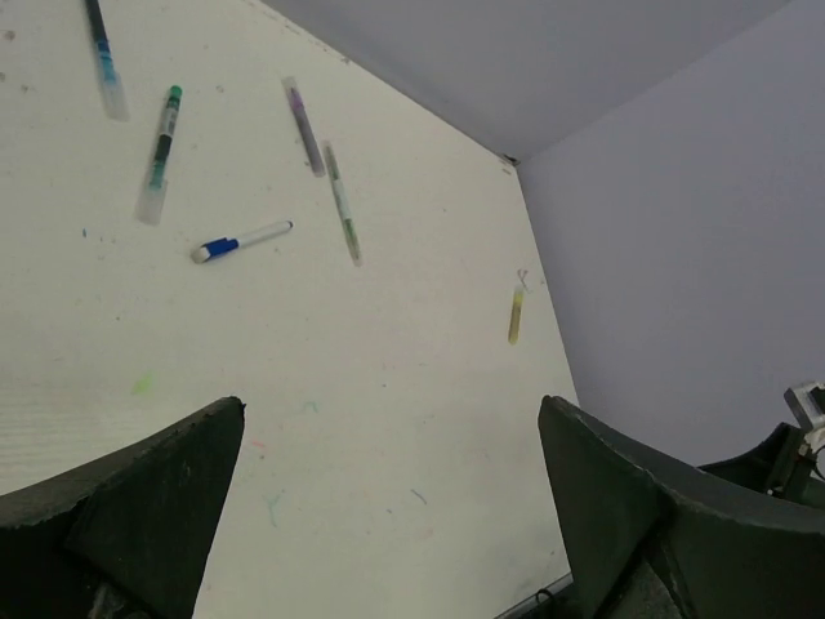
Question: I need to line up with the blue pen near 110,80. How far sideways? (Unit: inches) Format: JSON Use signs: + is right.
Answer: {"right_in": -9.3}

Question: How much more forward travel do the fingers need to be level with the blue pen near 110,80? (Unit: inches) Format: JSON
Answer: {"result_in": 12.6}

